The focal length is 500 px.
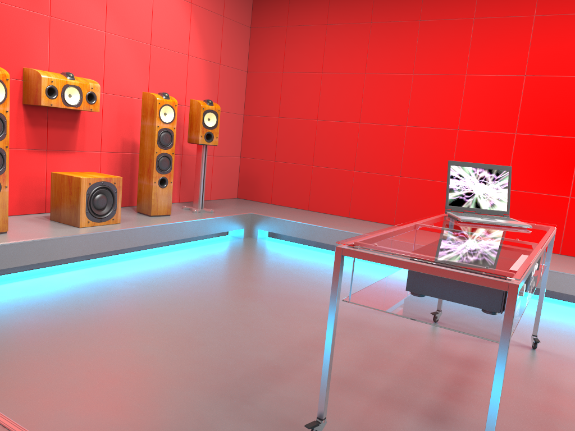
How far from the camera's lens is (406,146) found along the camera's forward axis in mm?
4924

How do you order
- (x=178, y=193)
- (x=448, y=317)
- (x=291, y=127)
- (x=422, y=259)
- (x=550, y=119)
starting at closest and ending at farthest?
(x=422, y=259), (x=448, y=317), (x=550, y=119), (x=178, y=193), (x=291, y=127)

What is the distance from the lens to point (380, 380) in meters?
2.19

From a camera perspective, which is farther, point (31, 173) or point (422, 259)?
point (31, 173)

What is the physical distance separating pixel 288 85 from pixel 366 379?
404cm

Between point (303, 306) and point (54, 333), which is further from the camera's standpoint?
point (303, 306)

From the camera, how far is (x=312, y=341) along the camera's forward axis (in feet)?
8.35

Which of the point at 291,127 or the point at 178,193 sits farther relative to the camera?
the point at 291,127

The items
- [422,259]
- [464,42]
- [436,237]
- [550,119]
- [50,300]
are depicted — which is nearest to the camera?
[422,259]

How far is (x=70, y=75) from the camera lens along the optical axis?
3714 mm

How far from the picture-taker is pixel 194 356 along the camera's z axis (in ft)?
7.37

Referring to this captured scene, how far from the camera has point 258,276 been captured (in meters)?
3.63

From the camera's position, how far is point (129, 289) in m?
3.08

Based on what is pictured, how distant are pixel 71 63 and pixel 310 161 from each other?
2581 millimetres

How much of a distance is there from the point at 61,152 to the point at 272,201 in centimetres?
247

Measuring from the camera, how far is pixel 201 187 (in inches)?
186

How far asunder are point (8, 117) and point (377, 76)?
11.1 ft

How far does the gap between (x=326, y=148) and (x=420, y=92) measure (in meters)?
1.14

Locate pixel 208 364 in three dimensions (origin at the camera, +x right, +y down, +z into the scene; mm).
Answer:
(-346, 653, 2181)

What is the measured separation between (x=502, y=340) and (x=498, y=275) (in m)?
0.18

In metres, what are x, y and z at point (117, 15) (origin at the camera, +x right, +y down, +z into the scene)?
(-1.44, -1.70, 4.23)

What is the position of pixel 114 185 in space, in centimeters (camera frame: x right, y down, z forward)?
(-129, -22, 373)

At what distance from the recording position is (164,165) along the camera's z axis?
4.23m
